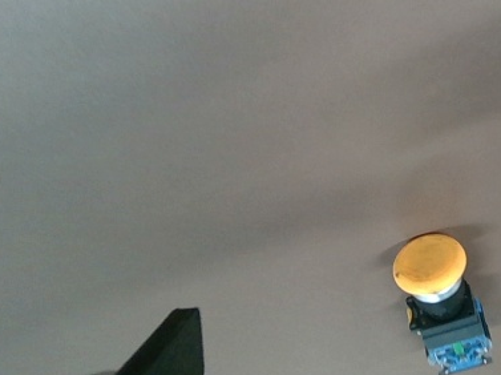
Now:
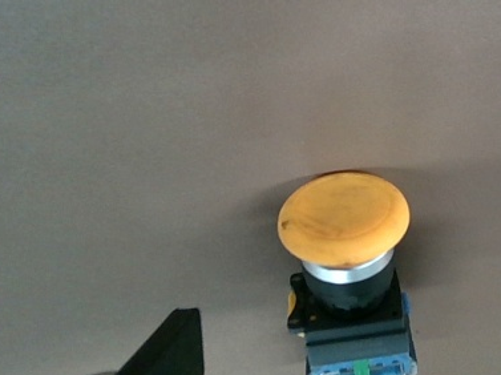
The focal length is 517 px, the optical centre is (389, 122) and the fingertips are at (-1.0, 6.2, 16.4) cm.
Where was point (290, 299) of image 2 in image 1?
[408, 313]
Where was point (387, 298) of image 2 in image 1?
[464, 305]
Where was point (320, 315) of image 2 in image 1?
[427, 320]
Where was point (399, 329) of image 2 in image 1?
[474, 322]
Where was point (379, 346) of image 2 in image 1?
[465, 333]
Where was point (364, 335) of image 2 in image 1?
[455, 328]
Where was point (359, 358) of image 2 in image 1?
[455, 342]
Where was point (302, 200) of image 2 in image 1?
[404, 258]
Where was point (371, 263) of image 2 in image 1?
[448, 289]
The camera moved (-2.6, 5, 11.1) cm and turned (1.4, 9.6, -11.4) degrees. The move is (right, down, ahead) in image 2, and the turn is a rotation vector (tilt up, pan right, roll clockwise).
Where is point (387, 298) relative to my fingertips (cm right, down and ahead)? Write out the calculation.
Match in image 1: (464, 305)
Lens distortion: small
Corrected for the turn = (464, 305) rotated by (-1.4, -9.6, 11.4) degrees = (339, 321)
Parallax in x = 339 - 387 = -48 px
Pixels from centre = 339 - 389 = -50 px
Depth = (focal length × move right - pixels from centre × move ahead) / parallax = (517 × (-2.6) - (-50) × 11.1) / (-48) = (-1344.2 - (-555)) / (-48) = -789.2 / (-48) = 16.4 cm
Right of the camera = (x - centre x) × depth / focal length = (387 - 389) × 16.4 / 517 = -0.1 cm
Down from the camera = (y - centre y) × depth / focal length = (298 - 122) × 16.4 / 517 = 5.6 cm
From the fingertips = (right, down, depth) - fingertips = (-0.1, 5.6, 16.4) - (-1.0, 6.2, 16.4) = (0.9, -0.6, 0.0) cm
Is that point where the fingertips would close? yes
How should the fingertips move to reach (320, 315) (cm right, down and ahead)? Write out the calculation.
Match in image 1: (427, 320)
Lens distortion: small
Corrected for the turn = (427, 320) rotated by (-1.4, -9.6, 11.4) degrees = (299, 331)
Parallax in x = 299 - 320 = -21 px
Pixels from centre = 299 - 389 = -90 px
Depth = (focal length × move right - pixels from centre × move ahead) / parallax = (517 × (-2.6) - (-90) × 11.1) / (-21) = (-1344.2 - (-999)) / (-21) = -345.2 / (-21) = 16.4 cm
Right of the camera = (x - centre x) × depth / focal length = (320 - 389) × 16.4 / 517 = -2.2 cm
Down from the camera = (y - centre y) × depth / focal length = (315 - 122) × 16.4 / 517 = 6.1 cm
From the fingertips = (right, down, depth) - fingertips = (-2.2, 6.1, 16.4) - (-1.0, 6.2, 16.4) = (-1.2, -0.1, 0.0) cm
Is that point where the fingertips would close? yes
